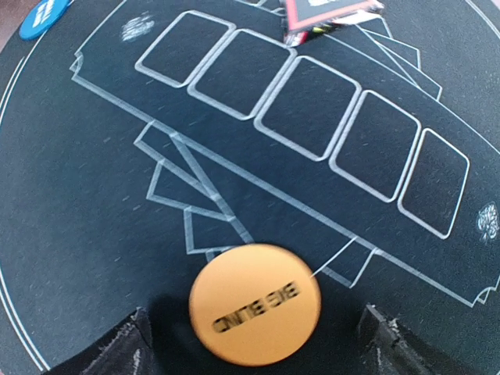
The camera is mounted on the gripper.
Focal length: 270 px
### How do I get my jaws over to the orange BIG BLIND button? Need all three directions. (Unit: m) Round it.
In the tool frame, the orange BIG BLIND button is offset from the fingertips by 0.00 metres to the left, 0.01 metres up and 0.01 metres forward.

